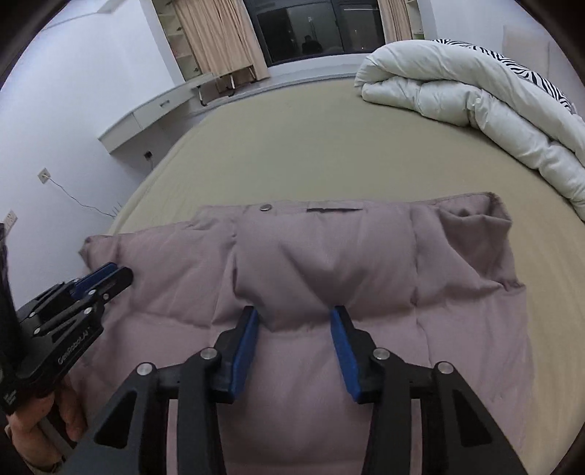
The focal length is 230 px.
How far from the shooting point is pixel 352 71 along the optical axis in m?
1.505

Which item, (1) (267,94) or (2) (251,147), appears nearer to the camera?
(2) (251,147)

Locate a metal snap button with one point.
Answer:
[265, 208]

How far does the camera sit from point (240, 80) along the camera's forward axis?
2.036 meters

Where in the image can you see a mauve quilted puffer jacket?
(329,292)

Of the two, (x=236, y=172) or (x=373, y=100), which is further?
(x=373, y=100)

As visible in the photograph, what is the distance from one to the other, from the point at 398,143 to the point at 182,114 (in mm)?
2270

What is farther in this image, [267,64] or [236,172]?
[267,64]

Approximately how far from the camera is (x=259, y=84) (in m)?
1.886

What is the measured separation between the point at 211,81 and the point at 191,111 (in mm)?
585

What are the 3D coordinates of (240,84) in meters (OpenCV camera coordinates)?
(-0.627, -2.013, 2.082)

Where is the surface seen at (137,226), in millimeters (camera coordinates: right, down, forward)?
(-380, -67, 452)

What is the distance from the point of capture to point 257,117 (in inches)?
29.70

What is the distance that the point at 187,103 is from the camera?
1691 mm

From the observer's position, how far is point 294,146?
0.492m

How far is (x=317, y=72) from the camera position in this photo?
69.29 inches

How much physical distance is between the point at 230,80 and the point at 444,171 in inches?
106.62

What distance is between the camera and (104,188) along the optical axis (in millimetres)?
1314

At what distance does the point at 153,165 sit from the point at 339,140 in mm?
2184
